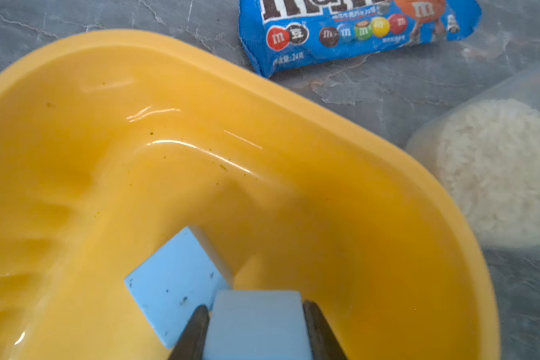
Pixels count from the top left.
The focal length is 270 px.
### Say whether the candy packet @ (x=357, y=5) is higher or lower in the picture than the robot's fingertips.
Higher.

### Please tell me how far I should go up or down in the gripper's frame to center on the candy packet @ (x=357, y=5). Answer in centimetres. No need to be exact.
Up 9 cm.

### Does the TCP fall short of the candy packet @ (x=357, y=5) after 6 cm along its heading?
Yep.

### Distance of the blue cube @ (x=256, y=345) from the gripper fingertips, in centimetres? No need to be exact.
2 cm.

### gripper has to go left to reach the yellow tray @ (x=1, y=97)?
Yep.

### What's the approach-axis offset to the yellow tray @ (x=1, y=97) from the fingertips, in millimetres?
17 mm.

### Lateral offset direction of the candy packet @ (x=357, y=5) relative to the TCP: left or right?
Right.

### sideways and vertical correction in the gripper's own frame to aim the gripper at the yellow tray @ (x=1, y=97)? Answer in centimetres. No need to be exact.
Left 8 cm; up 7 cm.

